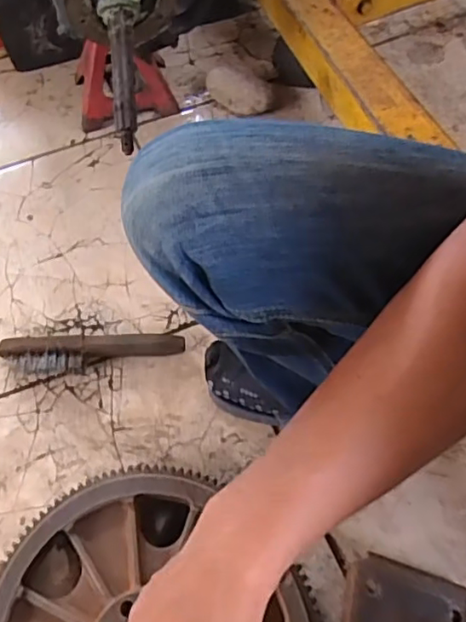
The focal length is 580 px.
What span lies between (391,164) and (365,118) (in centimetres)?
43.6

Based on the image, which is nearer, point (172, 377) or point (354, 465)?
point (354, 465)

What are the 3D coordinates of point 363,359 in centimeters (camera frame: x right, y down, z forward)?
(7.0, 2.4, 34.1)

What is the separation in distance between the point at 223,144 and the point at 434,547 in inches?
19.83

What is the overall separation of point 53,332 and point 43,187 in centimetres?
26.9

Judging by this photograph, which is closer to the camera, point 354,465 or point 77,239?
point 354,465

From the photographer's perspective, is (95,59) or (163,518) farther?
(95,59)

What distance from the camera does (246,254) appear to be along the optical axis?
0.334 m

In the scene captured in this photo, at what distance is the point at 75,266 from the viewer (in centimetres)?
82.4

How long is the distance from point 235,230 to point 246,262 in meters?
0.022

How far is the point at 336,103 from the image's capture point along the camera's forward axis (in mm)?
804

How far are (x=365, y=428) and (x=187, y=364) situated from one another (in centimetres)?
43.5

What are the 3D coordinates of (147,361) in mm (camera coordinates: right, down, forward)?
(-111, 59, 751)

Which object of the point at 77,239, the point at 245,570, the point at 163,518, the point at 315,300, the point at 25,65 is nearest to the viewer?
the point at 245,570

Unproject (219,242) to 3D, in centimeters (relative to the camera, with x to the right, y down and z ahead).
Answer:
(-0.8, -4.1, 32.9)

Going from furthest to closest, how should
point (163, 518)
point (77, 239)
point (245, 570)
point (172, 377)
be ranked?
point (77, 239)
point (172, 377)
point (163, 518)
point (245, 570)

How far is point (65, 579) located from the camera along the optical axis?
0.639 metres

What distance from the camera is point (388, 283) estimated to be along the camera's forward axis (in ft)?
1.190

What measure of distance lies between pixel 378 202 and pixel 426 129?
0.428 meters

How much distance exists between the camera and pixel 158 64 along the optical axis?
99.4 centimetres

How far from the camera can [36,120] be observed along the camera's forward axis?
973 millimetres

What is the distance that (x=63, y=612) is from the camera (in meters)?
0.593

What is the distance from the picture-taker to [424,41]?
3.379 feet
